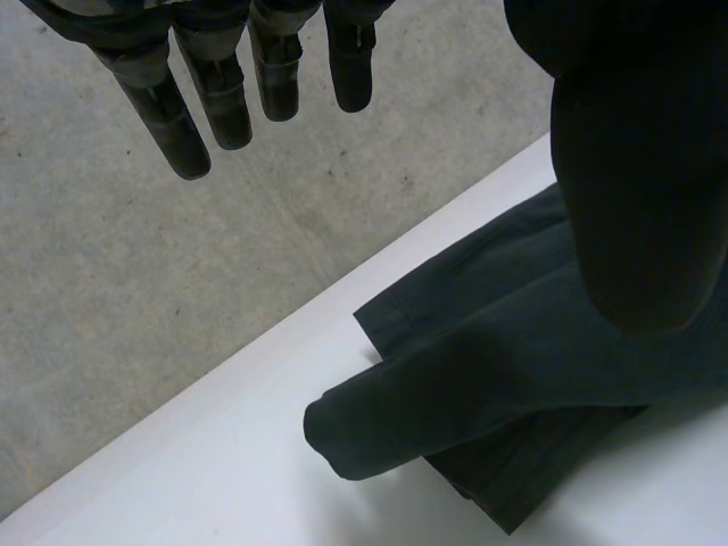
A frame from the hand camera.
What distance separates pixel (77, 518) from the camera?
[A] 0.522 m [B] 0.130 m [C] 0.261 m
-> A
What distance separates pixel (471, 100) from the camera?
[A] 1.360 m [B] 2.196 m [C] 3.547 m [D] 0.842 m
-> D
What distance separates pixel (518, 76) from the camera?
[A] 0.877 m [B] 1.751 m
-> A
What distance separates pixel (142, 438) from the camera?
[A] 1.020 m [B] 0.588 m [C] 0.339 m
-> B
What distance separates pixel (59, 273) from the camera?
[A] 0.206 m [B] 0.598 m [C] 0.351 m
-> B
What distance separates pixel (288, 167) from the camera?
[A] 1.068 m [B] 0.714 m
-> B
